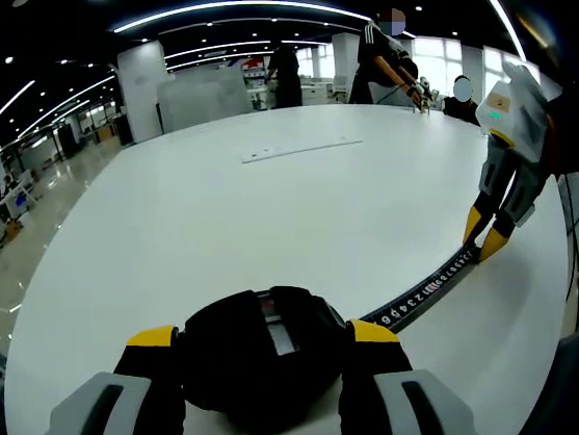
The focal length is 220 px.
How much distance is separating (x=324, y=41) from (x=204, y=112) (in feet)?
20.069

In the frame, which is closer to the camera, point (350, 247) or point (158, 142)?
point (350, 247)

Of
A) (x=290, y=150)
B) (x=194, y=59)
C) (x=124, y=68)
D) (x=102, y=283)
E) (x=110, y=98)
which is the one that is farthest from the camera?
(x=194, y=59)

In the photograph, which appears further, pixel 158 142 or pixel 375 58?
pixel 375 58

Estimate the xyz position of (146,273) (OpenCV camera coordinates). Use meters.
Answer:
(-0.157, 0.061, 0.201)

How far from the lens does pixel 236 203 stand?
303 mm

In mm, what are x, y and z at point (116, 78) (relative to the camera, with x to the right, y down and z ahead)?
(-3525, -3032, 2860)

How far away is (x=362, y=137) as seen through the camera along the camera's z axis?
21.27 inches

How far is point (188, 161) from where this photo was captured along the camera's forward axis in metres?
0.469

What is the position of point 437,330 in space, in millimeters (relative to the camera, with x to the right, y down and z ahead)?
(128, 92, 137)

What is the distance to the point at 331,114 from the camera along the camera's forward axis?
816 millimetres

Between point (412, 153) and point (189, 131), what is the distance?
0.782 meters

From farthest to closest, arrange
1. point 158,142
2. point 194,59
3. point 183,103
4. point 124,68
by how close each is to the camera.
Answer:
point 194,59 > point 124,68 > point 183,103 > point 158,142

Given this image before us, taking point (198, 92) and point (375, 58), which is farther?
point (375, 58)

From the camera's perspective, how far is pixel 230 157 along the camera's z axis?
1.505ft

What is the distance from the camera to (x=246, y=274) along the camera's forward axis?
20.2cm

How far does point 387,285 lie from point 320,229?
0.100 meters

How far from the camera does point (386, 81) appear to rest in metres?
1.164

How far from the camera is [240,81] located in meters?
0.925

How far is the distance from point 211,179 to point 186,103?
0.746 metres

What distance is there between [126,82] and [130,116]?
0.755m

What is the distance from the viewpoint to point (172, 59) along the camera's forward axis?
396.5 centimetres

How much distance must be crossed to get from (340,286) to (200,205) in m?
0.229
